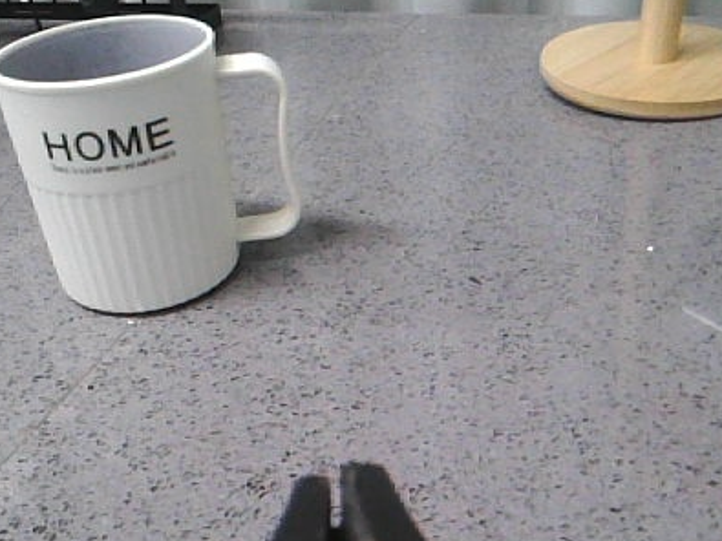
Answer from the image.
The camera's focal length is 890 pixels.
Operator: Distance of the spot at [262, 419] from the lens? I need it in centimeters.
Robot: 28.6 cm.
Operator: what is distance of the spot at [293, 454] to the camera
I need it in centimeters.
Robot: 27.1 cm.
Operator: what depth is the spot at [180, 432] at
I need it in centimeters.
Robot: 28.3 cm.
